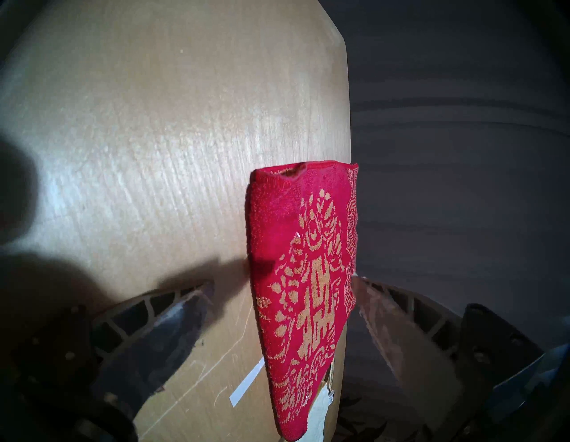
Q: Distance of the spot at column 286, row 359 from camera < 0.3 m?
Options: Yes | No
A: Yes
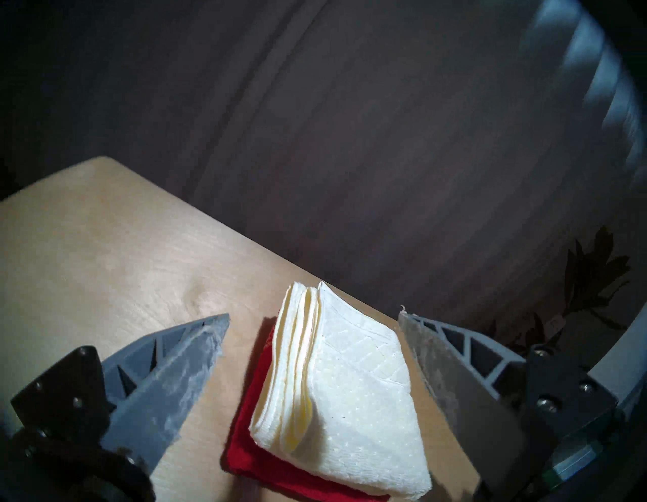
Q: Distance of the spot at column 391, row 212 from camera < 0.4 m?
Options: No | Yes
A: No
